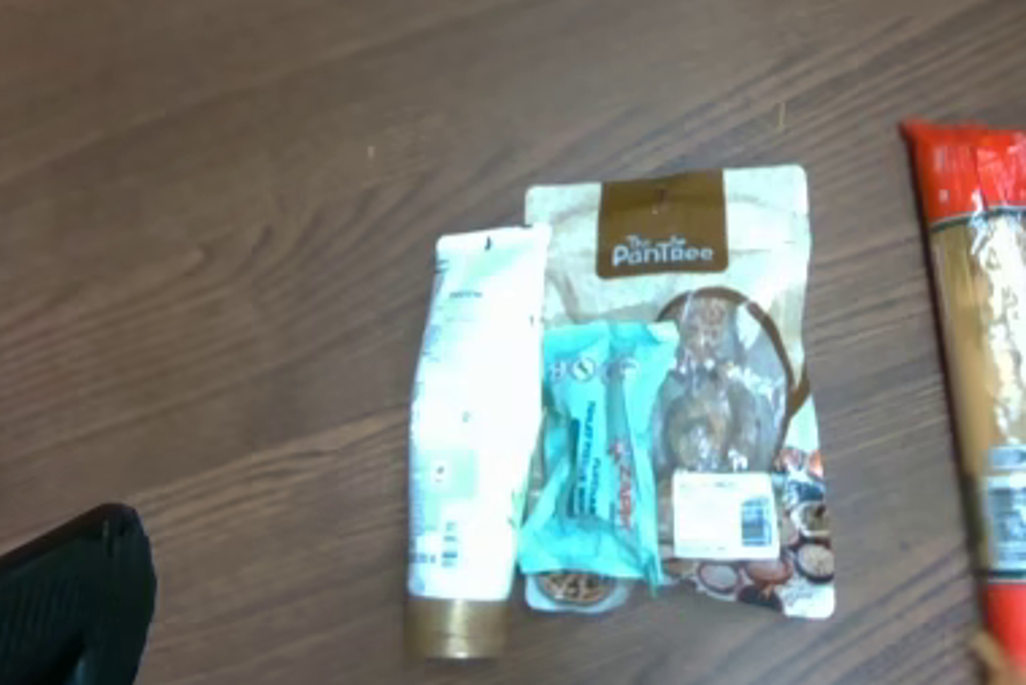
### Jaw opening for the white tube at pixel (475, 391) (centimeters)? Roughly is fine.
about 6 cm

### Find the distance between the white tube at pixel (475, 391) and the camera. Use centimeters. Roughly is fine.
about 45 cm

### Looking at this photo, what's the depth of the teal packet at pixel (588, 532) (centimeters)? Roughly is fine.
about 42 cm

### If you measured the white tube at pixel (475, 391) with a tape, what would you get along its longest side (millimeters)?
about 212 mm

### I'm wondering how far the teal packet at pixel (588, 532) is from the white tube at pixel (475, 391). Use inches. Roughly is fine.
about 4 in

